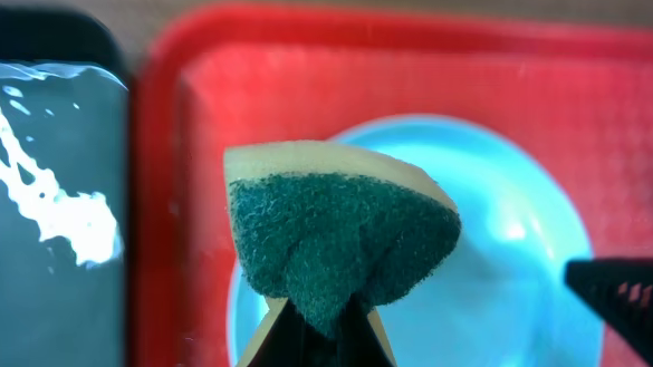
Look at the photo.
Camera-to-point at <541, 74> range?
0.221 m
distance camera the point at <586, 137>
0.223 m
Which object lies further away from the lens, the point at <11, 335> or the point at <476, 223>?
The point at <476, 223>
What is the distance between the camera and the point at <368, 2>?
0.206 m
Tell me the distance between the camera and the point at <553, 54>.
0.222 m
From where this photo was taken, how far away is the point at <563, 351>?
0.199 m
